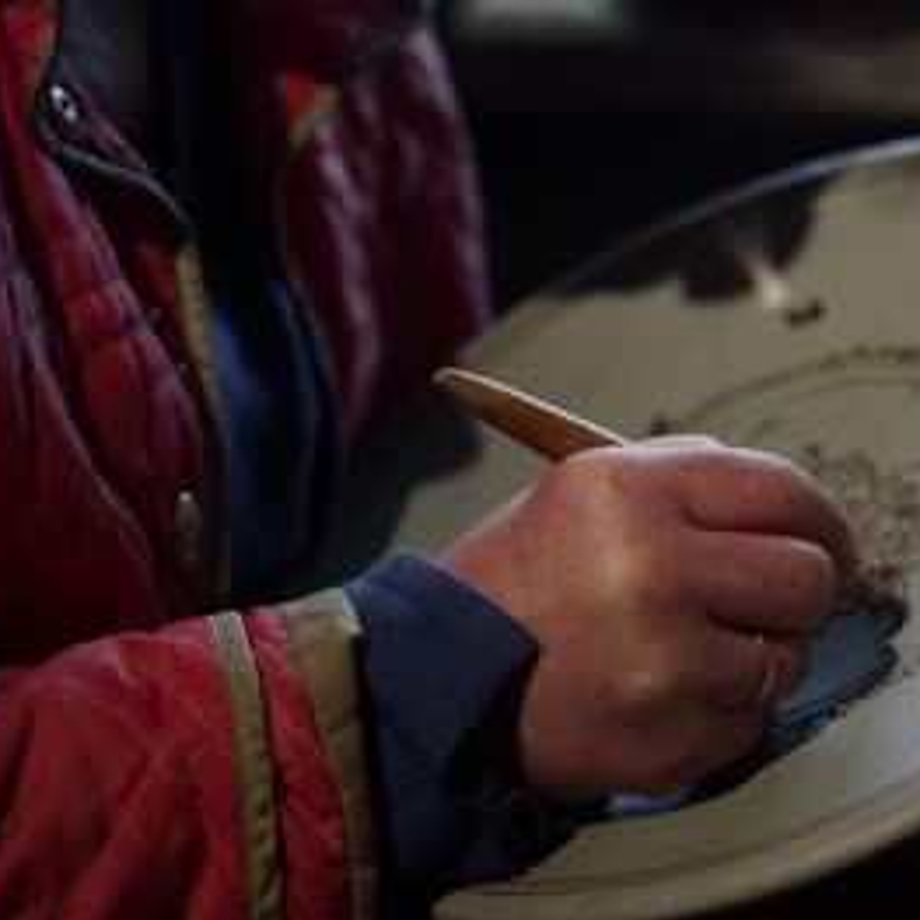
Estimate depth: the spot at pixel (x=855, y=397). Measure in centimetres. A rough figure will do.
88 centimetres
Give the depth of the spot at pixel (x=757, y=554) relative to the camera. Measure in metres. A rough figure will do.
0.71 metres
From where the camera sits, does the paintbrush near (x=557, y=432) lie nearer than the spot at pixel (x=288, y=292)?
yes
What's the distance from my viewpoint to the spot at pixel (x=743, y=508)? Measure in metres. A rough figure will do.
0.72 metres
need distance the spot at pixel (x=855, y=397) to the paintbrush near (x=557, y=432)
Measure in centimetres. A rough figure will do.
16 centimetres
